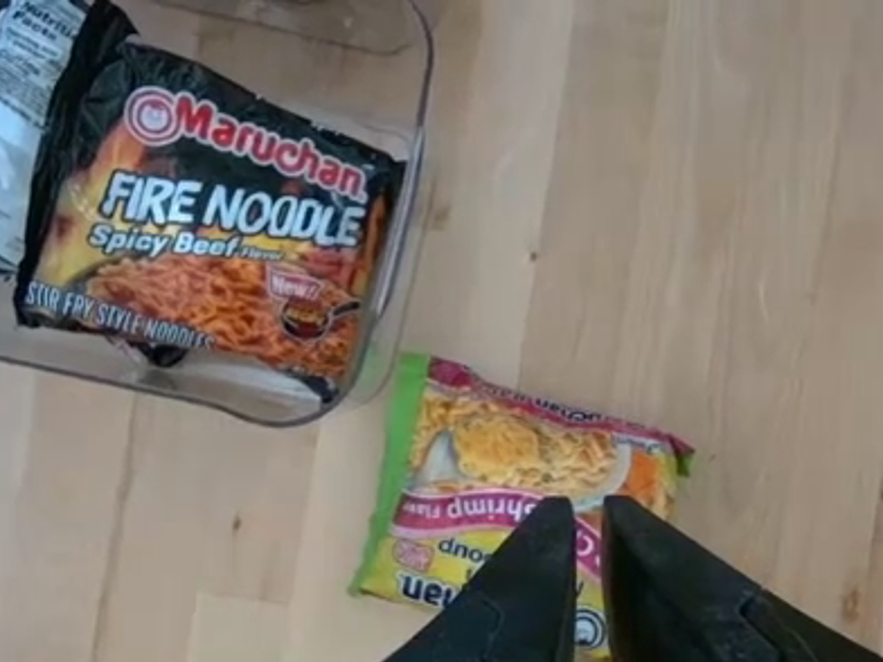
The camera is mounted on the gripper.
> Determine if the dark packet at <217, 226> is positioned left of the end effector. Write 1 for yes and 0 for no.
1
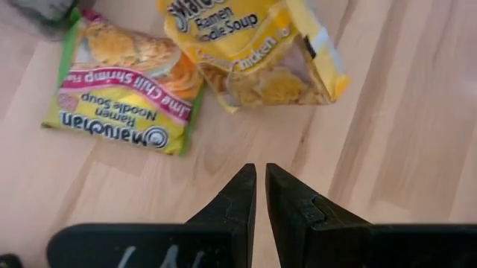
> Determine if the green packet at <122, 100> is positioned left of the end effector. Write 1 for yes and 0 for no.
1
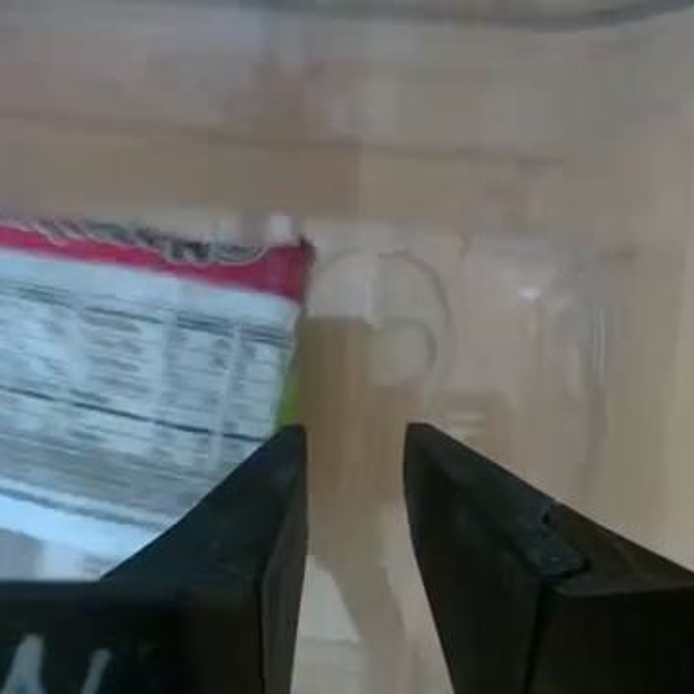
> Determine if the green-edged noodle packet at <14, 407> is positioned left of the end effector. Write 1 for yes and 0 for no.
1
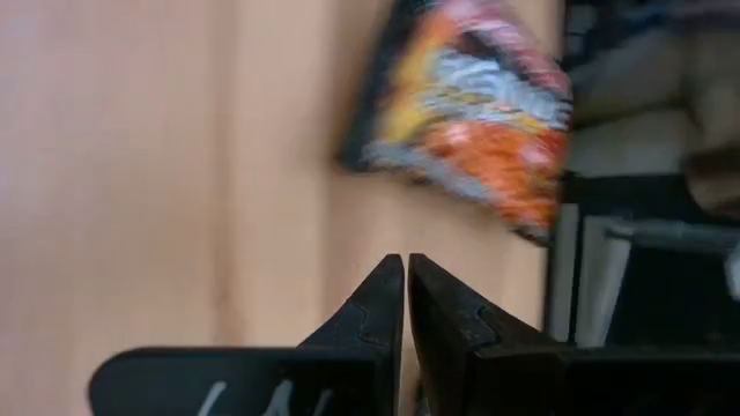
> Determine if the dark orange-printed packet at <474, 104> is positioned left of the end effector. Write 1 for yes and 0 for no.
0
